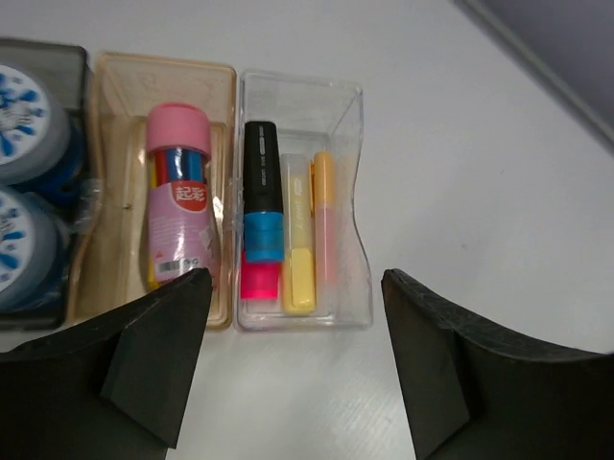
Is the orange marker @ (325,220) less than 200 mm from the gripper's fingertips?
yes
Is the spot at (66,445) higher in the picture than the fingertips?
no
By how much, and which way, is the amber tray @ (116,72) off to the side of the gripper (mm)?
left: 111 mm
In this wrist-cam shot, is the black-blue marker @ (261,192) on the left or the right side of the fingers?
left
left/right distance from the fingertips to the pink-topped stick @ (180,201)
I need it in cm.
left: 7.2 cm
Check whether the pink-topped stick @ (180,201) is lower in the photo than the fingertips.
no
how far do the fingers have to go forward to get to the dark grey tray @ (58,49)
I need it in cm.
13.2 cm
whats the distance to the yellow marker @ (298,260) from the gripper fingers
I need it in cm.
11.0 cm
